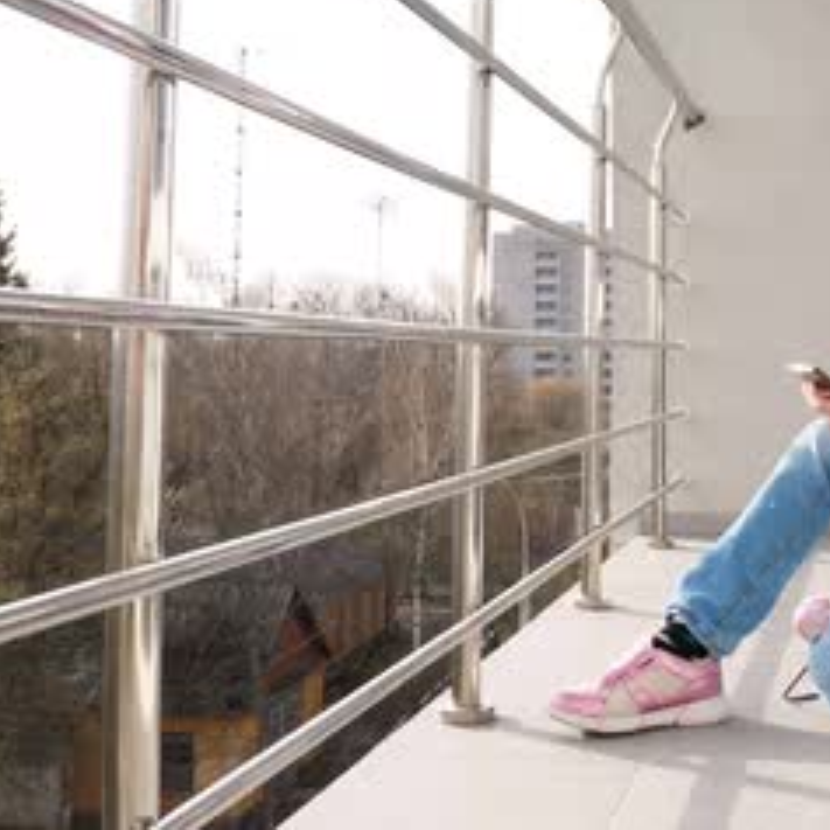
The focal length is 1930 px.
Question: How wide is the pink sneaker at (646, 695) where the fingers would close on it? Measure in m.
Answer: 0.09 m

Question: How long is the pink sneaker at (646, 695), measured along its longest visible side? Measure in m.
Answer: 0.21 m

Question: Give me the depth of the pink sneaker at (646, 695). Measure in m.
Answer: 2.32 m

